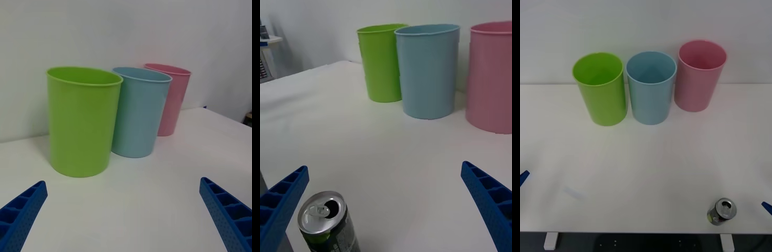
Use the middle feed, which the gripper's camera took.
> Range to the can at (x=329, y=240) (centimeters)? Tell me briefly.
Depth: 21.6 cm.
> Range to pixel (x=491, y=84) (centimeters)? Tell me briefly.
Depth: 42.8 cm.
> Range to pixel (x=445, y=34) (centimeters)? Tell me briefly.
Depth: 43.7 cm.
> Range to pixel (x=431, y=59) (centimeters)? Tell me briefly.
Depth: 46.7 cm.
> Range to pixel (x=340, y=45) (centimeters)? Tell me briefly.
Depth: 117.0 cm.
